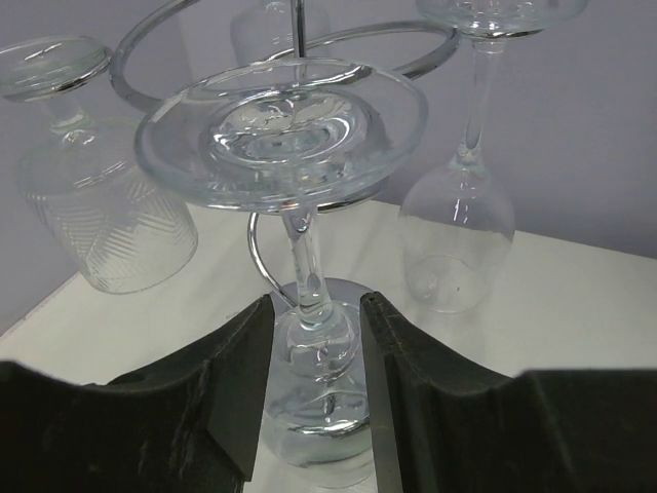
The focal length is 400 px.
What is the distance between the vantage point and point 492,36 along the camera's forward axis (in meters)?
0.164

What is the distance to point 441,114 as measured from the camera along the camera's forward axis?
16.29 inches

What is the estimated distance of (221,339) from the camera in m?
0.095

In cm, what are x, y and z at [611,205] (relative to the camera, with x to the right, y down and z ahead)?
(28.1, -4.6, 39.9)

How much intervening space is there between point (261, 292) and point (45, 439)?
13.29 inches

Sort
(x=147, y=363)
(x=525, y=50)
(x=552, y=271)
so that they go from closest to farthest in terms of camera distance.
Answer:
1. (x=147, y=363)
2. (x=525, y=50)
3. (x=552, y=271)

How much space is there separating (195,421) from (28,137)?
1.229 ft

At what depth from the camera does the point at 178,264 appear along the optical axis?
22.9 centimetres

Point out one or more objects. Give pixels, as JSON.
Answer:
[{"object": "patterned glass", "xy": [108, 222]}, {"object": "stemmed glass", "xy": [456, 231]}, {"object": "wine glass", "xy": [282, 127]}]

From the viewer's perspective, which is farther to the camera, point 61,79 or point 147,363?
point 147,363

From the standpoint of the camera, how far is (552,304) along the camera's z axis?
34.9 cm

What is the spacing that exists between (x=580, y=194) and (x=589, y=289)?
0.342ft

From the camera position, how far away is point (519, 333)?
329 mm

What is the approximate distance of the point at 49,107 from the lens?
166 mm

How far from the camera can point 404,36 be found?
14.94 inches

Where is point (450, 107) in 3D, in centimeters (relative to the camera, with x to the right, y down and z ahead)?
(12.0, -14.6, 40.5)

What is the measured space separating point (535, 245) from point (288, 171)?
1.268 feet

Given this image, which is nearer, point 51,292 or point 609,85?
point 609,85
